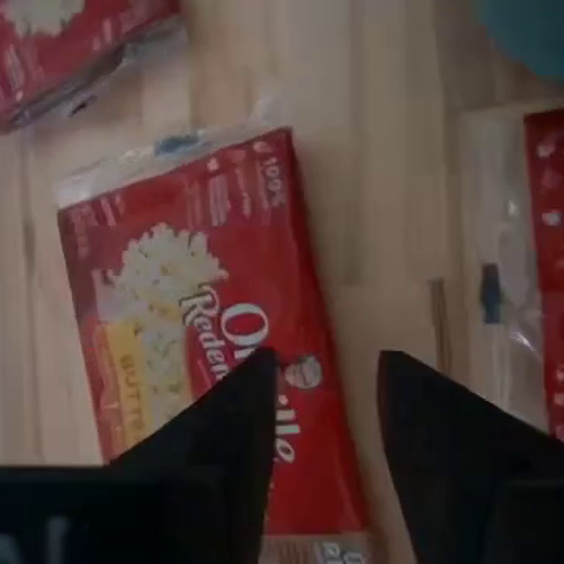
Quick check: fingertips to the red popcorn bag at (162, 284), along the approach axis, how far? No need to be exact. 8 centimetres
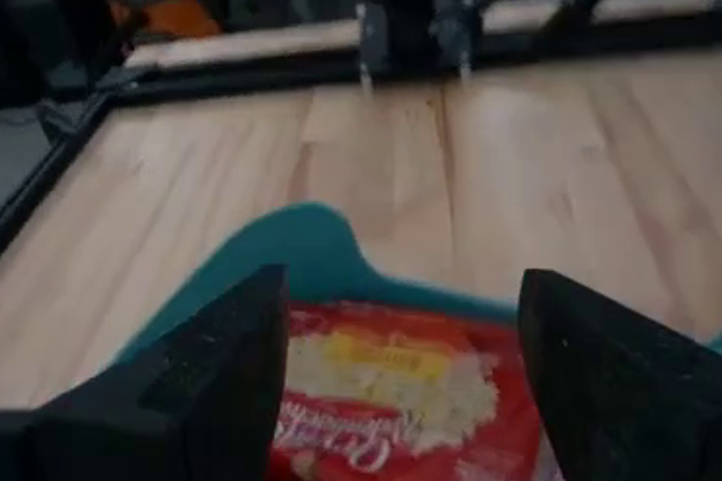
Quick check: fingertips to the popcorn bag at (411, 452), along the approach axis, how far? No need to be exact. 8 centimetres
